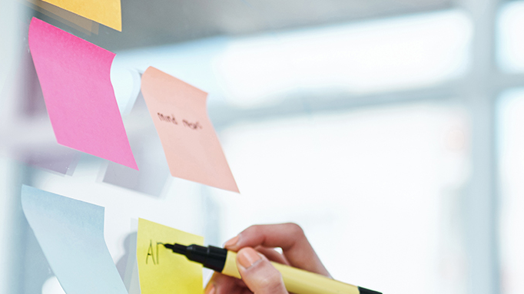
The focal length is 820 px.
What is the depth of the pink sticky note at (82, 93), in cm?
44.9
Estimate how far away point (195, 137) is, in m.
0.541
